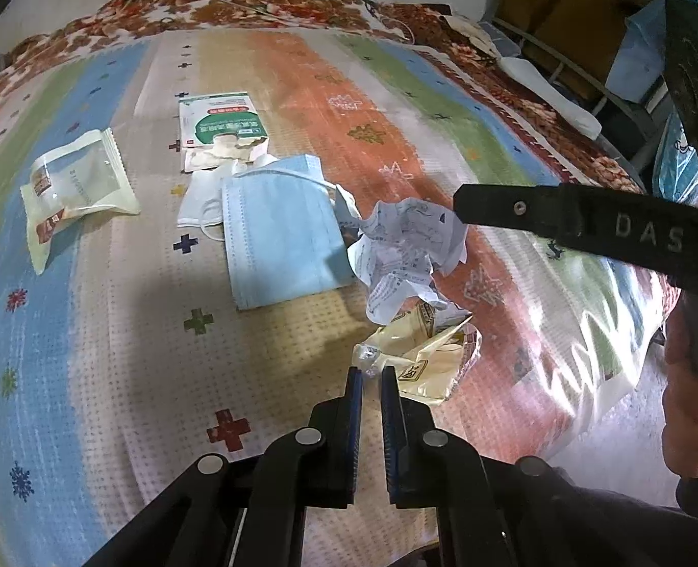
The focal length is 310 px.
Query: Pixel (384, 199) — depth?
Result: 25.2 cm
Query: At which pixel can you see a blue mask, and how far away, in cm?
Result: (284, 236), 17.2 cm
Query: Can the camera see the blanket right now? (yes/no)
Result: yes
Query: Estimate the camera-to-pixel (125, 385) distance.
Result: 12.3 cm
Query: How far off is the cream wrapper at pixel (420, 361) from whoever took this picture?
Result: 13.9 cm
